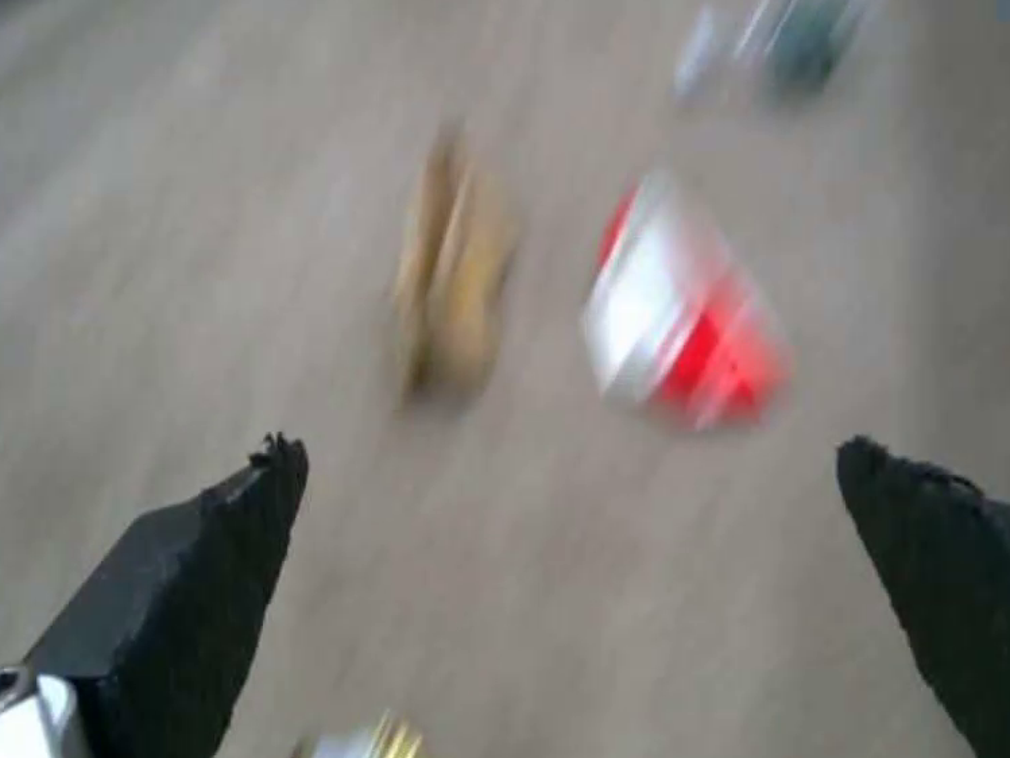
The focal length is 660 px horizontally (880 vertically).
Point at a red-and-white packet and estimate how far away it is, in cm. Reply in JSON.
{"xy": [677, 316], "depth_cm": 43.7}
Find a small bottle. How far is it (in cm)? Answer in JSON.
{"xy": [790, 39], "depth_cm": 59.9}
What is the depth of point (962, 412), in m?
0.424
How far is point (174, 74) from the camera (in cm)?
73.6
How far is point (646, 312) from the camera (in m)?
0.452
